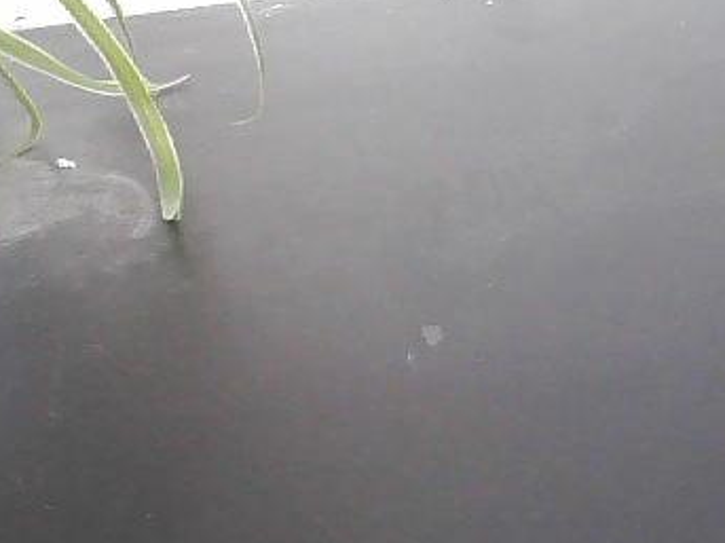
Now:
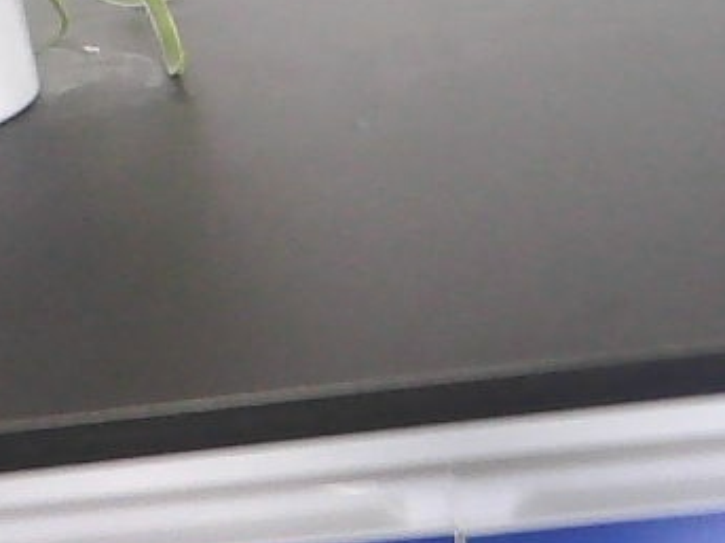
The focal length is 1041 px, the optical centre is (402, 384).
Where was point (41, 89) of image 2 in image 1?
out of view
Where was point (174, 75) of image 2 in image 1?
[169, 219]
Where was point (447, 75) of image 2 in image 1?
[544, 242]
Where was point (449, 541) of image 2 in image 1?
out of view
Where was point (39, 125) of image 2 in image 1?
out of view
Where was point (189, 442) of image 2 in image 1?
out of view
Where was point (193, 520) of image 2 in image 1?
out of view
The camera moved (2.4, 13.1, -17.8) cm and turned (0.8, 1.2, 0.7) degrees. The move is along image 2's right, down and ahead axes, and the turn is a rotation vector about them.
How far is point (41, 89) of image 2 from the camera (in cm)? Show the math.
In image 1: out of view, so can't triangulate
Depth ~ 69.7 cm
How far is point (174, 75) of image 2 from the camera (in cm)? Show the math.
In image 1: (169, 219)
Lens distortion: small
Without the rotation = (169, 219) rotated by (-0.8, -1.2, -0.7) degrees = (145, 236)
Parallax in y = 236 - 75 = 161 px
Pixels from centre = 236 - 384 = -148 px
Depth = (focal length * move down - pixels from centre * move ahead) / parallax = (1041 * 13.1 - (-148) * (-17.8)) / 161 = (13637.1 - 2634.4) / 161 = 11002.7 / 161 = 68.3 cm
